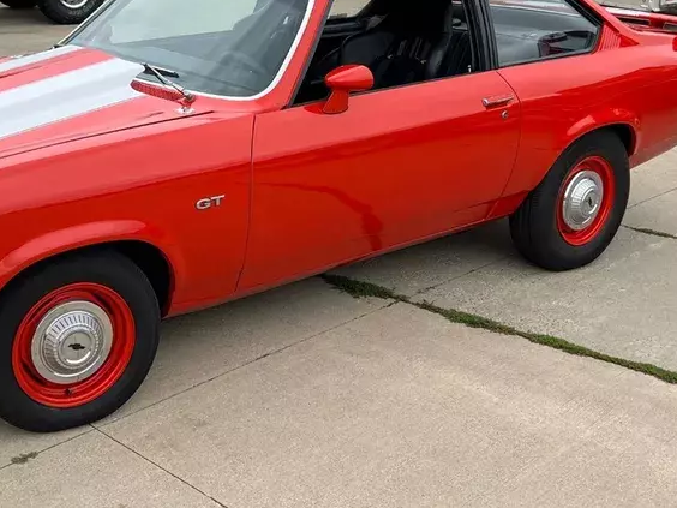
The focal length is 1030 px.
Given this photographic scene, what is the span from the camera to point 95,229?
3.10m

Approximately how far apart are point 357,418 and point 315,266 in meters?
0.64

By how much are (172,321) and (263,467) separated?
112cm

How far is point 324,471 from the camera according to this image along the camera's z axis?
327 cm

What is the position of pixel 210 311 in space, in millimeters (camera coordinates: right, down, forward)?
(-544, 244, 4362)

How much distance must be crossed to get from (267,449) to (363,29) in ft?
5.98

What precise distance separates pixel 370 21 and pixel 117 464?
2.11 meters

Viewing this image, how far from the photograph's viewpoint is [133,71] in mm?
3806

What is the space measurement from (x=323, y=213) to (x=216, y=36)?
0.83 meters

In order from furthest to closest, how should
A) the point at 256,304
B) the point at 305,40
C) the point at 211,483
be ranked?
the point at 256,304, the point at 305,40, the point at 211,483

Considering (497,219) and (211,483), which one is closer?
(211,483)

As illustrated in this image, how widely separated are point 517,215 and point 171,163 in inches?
80.1

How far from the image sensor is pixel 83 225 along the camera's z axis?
3.08 meters

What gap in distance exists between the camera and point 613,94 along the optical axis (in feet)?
15.7

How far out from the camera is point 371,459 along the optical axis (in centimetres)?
335

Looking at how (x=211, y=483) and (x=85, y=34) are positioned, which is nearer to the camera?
(x=211, y=483)

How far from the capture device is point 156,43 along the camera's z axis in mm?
4072

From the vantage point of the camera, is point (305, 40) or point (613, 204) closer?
point (305, 40)

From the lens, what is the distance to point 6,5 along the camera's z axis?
1381 cm

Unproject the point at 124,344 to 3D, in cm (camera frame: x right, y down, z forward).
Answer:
(-72, 30, 341)

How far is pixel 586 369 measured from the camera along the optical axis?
4055mm

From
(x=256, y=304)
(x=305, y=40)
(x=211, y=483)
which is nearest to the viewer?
(x=211, y=483)

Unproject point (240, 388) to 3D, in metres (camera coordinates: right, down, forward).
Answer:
(-0.36, 0.48, 3.74)
